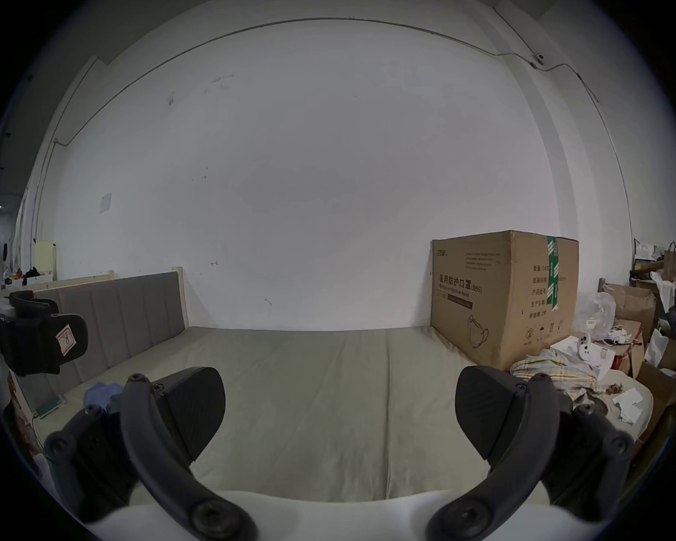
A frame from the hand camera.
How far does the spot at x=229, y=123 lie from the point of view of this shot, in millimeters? 1008 millimeters
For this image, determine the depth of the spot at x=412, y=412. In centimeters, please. 43.8 centimeters
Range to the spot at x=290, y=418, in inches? 17.1 inches
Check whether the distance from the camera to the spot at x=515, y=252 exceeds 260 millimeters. yes
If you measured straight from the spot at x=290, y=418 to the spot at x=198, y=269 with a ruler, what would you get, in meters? 1.038 meters
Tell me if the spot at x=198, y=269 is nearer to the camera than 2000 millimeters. yes
